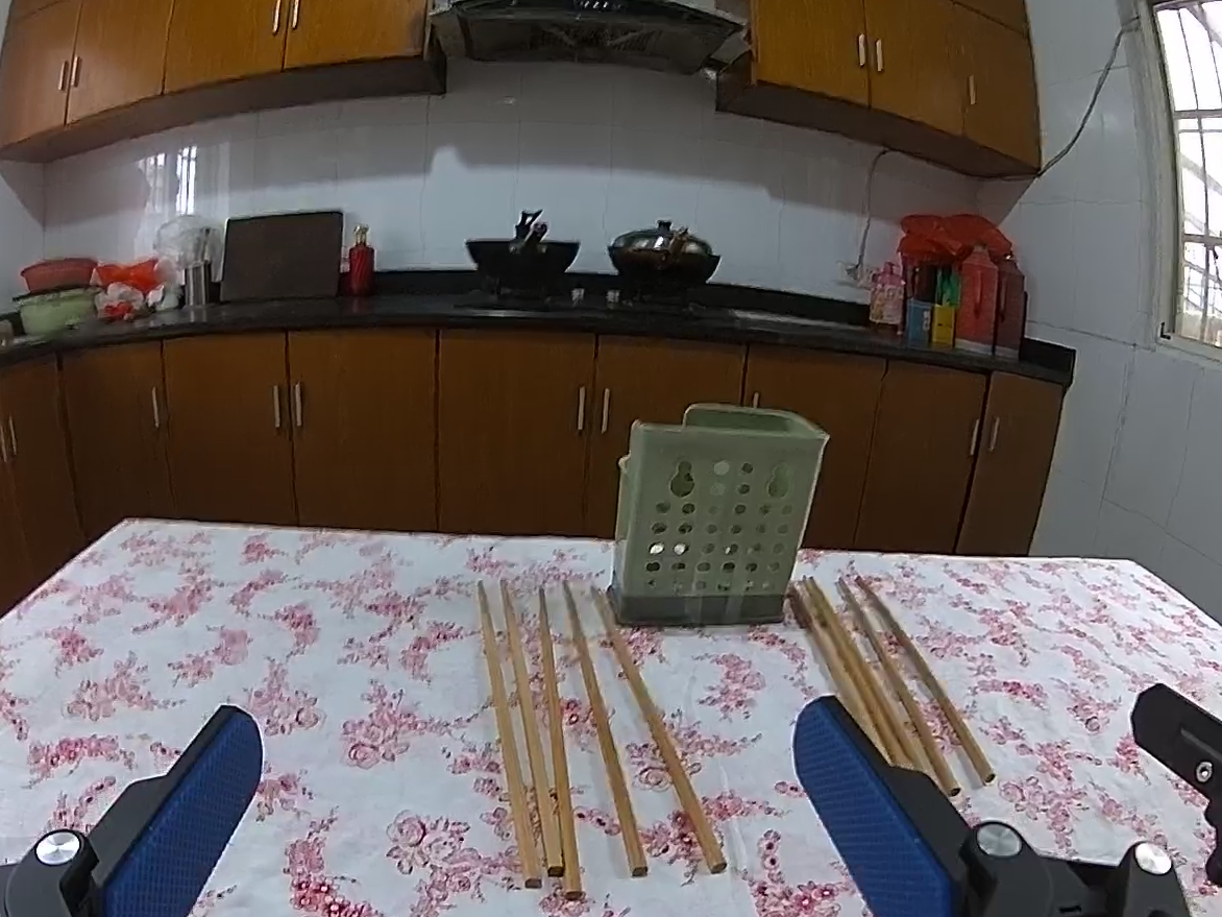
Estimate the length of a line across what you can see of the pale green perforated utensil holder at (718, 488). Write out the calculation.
Real size: about 15.7 cm
Edge pixels: (709, 623), (728, 406)
Size in the image = sqrt((728 - 709)^2 + (623 - 406)^2) = 218 px
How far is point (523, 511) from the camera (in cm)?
166.1
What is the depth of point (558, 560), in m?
0.532
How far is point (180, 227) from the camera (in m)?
1.804
